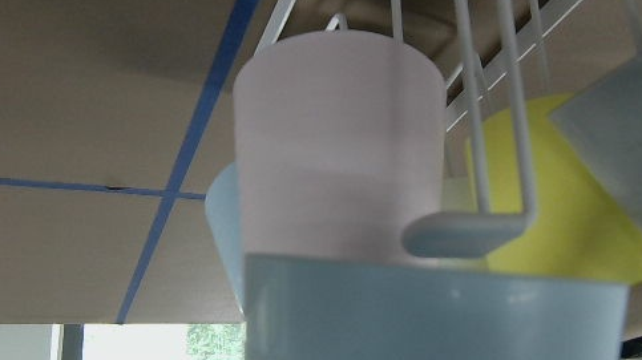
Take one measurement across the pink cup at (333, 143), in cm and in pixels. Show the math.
True size: about 6.8 cm
Edges: (235, 140), (443, 148)
Size in the image = sqrt((443 - 235)^2 + (148 - 140)^2) = 208 px
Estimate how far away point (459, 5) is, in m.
0.176
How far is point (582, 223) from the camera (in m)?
0.213
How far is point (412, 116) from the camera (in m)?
0.185
